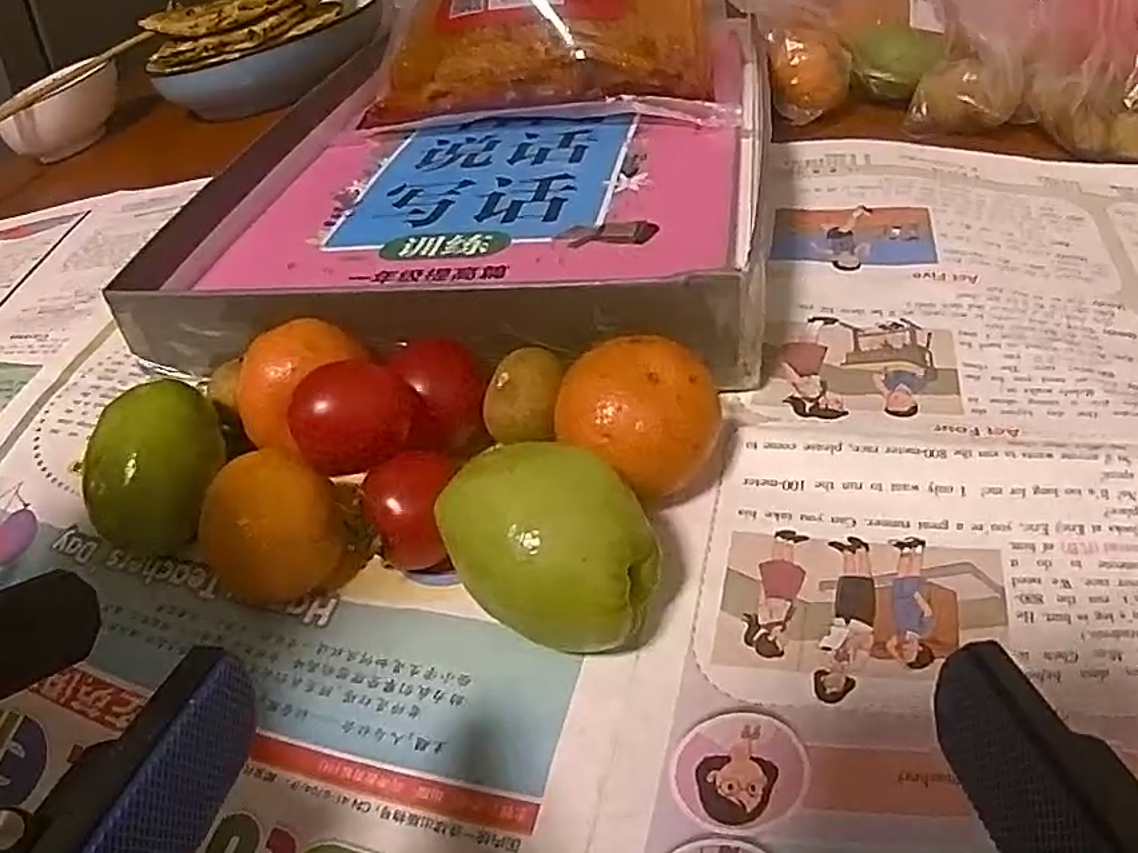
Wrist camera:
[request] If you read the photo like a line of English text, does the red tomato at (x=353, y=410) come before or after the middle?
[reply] Before
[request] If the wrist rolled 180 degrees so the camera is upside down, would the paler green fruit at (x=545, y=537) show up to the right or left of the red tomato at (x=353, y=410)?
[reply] Left
